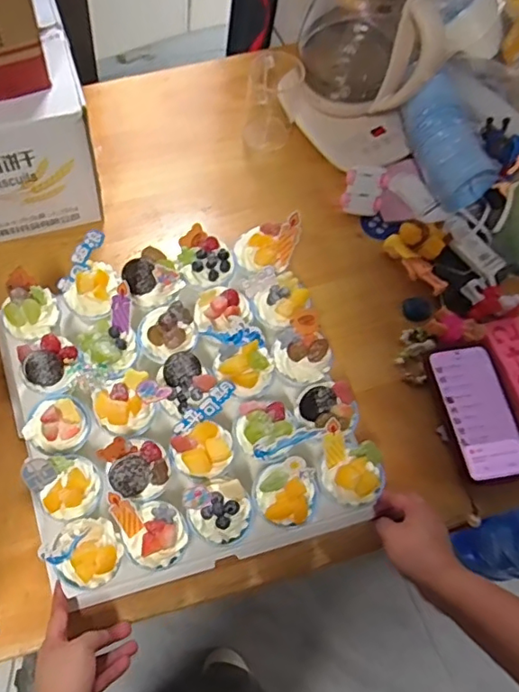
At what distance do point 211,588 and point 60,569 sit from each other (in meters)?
0.16

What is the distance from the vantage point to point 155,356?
60.5 cm

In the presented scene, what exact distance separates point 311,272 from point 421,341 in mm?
163

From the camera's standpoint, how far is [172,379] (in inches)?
22.64

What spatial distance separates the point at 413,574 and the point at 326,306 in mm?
347

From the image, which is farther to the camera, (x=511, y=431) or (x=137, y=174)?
(x=137, y=174)

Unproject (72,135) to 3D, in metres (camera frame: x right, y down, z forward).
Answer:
(-0.207, -0.225, 0.605)

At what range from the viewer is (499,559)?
46.67 inches

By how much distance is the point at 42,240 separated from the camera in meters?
0.72

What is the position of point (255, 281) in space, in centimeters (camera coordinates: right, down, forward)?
(-1.0, -6.8, 64.5)

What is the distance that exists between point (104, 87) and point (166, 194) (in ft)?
0.70

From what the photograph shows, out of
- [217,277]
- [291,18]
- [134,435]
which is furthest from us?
[291,18]

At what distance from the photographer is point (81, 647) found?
0.46m

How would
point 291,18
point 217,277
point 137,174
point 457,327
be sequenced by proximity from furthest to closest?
1. point 291,18
2. point 137,174
3. point 457,327
4. point 217,277

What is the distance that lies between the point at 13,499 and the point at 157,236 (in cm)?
38.5

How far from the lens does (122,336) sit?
1.957ft

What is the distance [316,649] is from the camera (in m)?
1.23

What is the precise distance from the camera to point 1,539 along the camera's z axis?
0.56 meters

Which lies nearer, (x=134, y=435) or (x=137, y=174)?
(x=134, y=435)

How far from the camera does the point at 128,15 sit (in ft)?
5.75

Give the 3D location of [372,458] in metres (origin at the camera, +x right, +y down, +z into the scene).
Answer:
(0.111, 0.119, 0.581)

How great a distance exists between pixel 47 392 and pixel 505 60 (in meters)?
0.69

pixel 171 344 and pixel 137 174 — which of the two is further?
pixel 137 174
